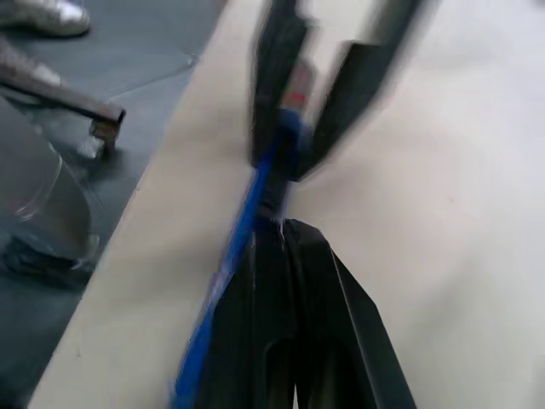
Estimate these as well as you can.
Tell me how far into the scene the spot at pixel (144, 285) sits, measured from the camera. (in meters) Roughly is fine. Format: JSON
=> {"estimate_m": 0.10}
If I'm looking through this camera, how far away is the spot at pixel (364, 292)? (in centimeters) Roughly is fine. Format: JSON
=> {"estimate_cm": 7}
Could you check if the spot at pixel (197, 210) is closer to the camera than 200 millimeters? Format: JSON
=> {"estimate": true}
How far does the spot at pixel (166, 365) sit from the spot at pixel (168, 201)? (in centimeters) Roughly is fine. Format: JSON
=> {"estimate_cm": 5}
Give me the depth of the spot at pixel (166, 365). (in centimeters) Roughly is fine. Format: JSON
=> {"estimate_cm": 10}
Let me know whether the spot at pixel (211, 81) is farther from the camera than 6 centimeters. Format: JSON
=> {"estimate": true}
